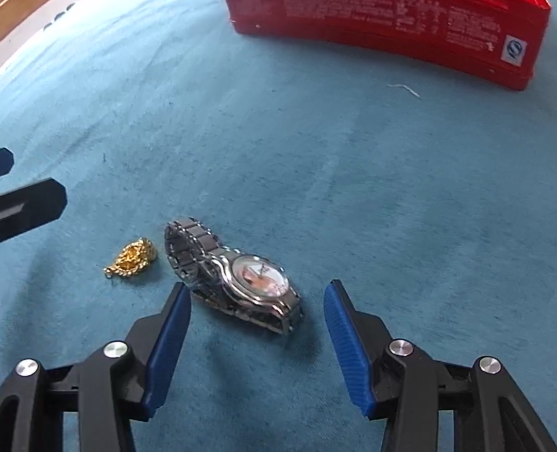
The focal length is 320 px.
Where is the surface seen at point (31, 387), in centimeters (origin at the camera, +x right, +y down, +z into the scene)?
(-5.9, 4.1, 5.2)

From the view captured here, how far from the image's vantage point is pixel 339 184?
0.15 meters

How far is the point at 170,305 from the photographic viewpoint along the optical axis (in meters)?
0.10

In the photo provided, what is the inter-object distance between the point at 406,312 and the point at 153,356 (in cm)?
9.5

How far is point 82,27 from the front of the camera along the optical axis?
348mm

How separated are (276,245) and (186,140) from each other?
3.49 inches

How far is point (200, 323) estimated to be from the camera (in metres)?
0.13

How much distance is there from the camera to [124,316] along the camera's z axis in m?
0.14

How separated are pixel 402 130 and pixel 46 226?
9.07 inches

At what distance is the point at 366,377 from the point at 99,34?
44.9 centimetres

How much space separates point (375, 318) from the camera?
0.09 meters

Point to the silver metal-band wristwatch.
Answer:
(242, 283)

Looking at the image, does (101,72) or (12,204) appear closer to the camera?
(12,204)

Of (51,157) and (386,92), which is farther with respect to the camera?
(51,157)

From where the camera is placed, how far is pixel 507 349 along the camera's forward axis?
0.10 meters

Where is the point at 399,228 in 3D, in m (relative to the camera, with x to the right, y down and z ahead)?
(0.054, 0.002, 0.134)

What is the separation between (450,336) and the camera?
0.11m

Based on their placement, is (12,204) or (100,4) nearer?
(12,204)
